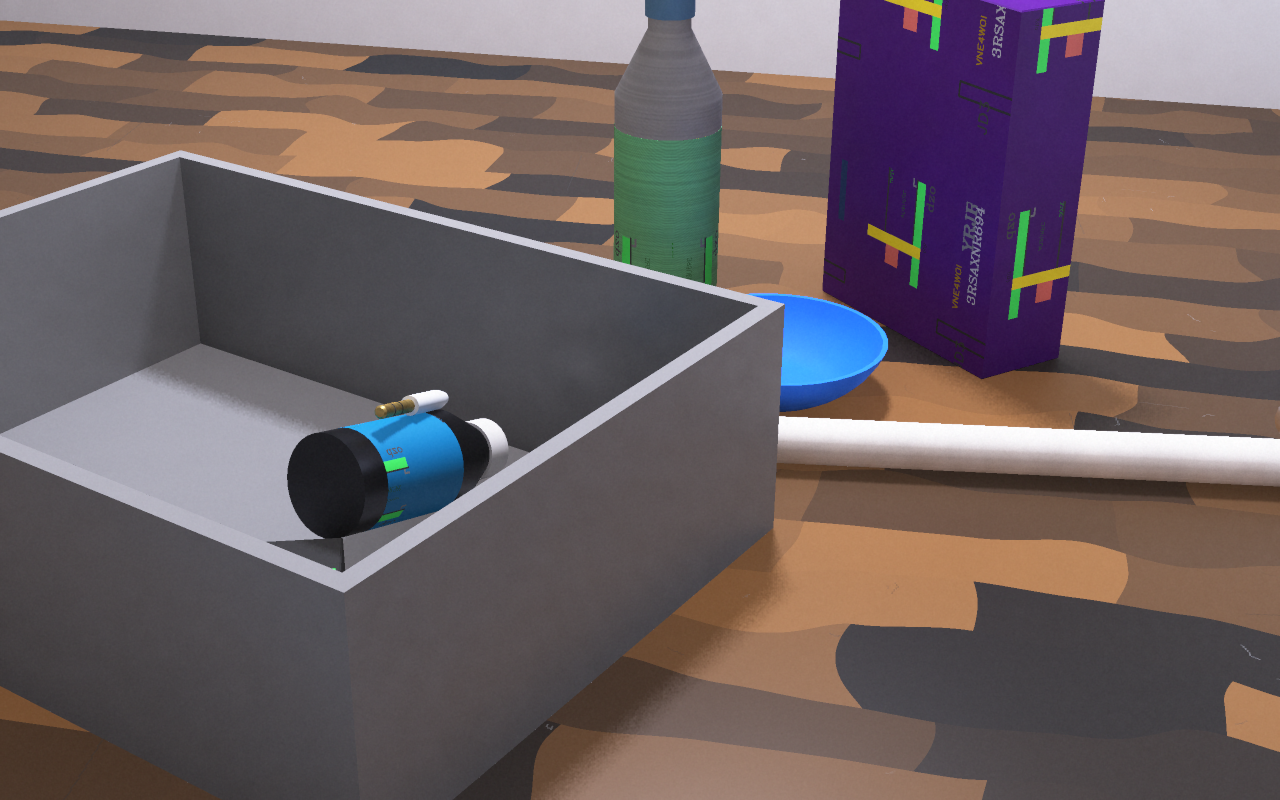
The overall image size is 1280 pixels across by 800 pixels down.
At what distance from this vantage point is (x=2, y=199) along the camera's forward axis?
1263 millimetres

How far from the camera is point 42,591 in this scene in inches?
26.44

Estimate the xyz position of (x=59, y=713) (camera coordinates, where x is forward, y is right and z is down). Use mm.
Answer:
(699, -238, 129)

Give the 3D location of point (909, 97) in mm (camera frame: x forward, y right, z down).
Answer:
(999, 158, -177)

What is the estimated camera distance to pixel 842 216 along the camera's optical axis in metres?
1.082

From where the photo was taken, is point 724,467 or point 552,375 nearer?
point 724,467

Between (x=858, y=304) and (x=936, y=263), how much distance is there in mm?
87

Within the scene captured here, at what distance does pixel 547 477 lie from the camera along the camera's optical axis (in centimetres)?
65.4

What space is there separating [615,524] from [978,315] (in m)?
0.363

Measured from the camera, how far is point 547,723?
0.699 m

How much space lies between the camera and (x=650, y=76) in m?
1.010

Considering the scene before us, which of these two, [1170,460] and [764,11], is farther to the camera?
[764,11]

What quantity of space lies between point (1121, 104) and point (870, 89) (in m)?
0.575

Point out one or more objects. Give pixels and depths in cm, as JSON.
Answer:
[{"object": "bottle", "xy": [390, 470], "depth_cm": 77.3}]

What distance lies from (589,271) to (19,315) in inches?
12.41

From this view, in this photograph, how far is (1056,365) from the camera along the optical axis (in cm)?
101.9

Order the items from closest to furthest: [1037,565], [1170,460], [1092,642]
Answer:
[1092,642], [1037,565], [1170,460]

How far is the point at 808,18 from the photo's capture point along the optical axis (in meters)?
1.569
